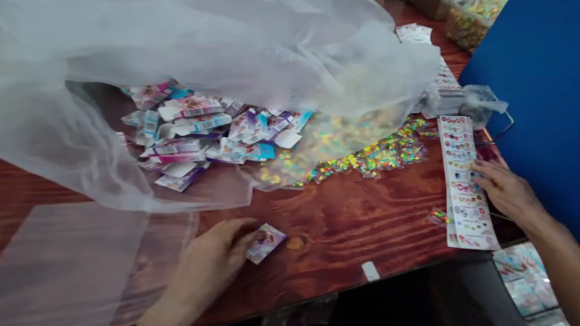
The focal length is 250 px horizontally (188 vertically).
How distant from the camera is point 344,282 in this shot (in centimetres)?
34.3

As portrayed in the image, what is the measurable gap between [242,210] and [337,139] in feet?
0.71

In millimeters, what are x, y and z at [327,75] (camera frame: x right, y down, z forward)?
(61, -187, 404)

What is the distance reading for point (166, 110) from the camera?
448mm

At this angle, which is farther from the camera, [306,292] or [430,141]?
[430,141]

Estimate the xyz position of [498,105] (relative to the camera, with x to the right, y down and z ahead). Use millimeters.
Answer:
(394, -149, 401)

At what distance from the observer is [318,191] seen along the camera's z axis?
433mm

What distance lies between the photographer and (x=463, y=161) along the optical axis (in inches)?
16.25

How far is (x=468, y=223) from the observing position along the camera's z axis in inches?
13.57

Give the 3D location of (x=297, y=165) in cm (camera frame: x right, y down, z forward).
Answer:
(1.6, 0.5, 45.8)

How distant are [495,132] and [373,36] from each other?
35.7cm

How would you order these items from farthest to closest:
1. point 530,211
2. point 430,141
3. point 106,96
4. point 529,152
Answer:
point 106,96, point 430,141, point 529,152, point 530,211

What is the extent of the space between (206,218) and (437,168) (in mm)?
407

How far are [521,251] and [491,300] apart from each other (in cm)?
12.1

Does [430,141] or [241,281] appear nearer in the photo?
[241,281]

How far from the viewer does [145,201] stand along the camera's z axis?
414mm

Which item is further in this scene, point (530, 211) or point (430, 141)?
point (430, 141)

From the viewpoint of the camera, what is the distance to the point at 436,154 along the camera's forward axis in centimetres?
44.8

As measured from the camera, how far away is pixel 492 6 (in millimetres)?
558

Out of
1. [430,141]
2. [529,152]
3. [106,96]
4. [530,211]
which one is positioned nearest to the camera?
[530,211]

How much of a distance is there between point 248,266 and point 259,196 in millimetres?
133

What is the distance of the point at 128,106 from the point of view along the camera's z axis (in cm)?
58.1

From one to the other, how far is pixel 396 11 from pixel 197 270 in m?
1.29
